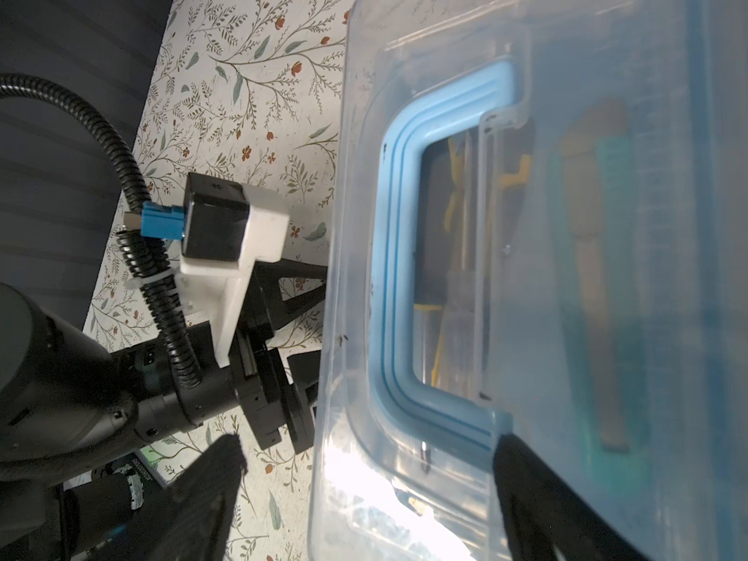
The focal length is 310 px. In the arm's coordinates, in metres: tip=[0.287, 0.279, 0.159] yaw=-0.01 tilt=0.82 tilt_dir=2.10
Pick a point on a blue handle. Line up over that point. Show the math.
Blue handle: pixel (430, 125)
Going straight down, the gripper lands at: (468, 390)
Offset right in the picture ≈ 0.020 m, after correcting for the viewing angle (in raw pixels, the point is left of the landing spot)
Offset up in the picture ≈ 0.106 m
Picture right, in the arm's axes = (cos(yaw), sin(yaw)) = (cos(-0.01), sin(-0.01)) = (1.000, -0.010)
Picture up, in the arm's axes = (-sin(yaw), cos(yaw)) = (0.010, 1.000)
Move = offset right × picture right + offset up × picture up = 0.020 × (1.000, -0.010) + 0.106 × (0.010, 1.000) = (0.021, 0.106) m
Target = tip + move = (0.287, 0.279) + (0.021, 0.106) = (0.308, 0.385) m
Length of the move = √(0.021² + 0.106²) = 0.108 m
Lined up before moving (within 0.02 m)? 0.108 ≥ 0.02, so no
